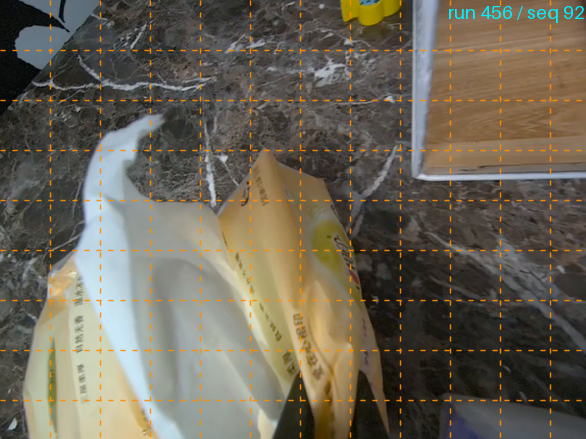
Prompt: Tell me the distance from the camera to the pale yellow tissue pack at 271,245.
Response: 102 millimetres

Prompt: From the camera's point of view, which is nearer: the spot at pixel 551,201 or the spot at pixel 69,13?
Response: The spot at pixel 551,201

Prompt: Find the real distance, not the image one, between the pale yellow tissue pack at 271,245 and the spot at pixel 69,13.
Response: 546 millimetres

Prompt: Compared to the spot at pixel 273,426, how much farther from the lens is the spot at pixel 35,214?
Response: 221 millimetres

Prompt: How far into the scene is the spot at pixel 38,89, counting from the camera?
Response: 399 millimetres

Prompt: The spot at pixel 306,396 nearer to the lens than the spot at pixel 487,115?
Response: Yes

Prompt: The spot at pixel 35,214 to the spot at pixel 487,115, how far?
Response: 396 millimetres

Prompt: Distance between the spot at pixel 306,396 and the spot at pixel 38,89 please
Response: 496 millimetres

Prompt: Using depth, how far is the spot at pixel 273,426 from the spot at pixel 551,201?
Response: 181 millimetres

